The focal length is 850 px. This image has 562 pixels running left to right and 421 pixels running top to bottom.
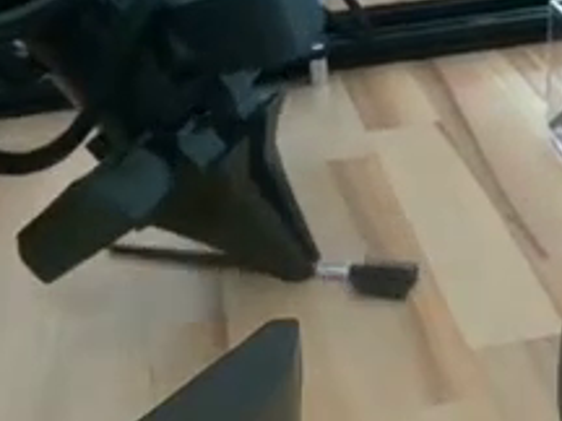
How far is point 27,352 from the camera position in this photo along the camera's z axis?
1.199 ft

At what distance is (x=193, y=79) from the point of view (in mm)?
338

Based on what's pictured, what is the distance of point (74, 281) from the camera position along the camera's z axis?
0.406 m

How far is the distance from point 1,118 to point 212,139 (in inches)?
11.03

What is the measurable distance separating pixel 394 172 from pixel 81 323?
7.26 inches

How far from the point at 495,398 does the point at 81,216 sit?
0.163m

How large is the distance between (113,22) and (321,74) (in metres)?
0.269

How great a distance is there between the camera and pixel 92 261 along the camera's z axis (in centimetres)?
42.0

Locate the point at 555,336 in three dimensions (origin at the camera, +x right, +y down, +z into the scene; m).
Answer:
(0.110, 0.051, 0.330)

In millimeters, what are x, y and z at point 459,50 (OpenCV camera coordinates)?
(129, -115, 598)

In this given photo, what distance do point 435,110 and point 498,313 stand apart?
202 millimetres

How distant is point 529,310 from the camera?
1.135ft

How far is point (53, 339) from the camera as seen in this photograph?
370 mm

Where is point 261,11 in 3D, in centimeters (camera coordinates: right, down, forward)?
(-0.6, -7.4, 31.7)

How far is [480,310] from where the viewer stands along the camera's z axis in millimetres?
350

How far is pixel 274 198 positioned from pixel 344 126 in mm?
154

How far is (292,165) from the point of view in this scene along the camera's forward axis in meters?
0.480

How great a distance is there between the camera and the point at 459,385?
0.314m
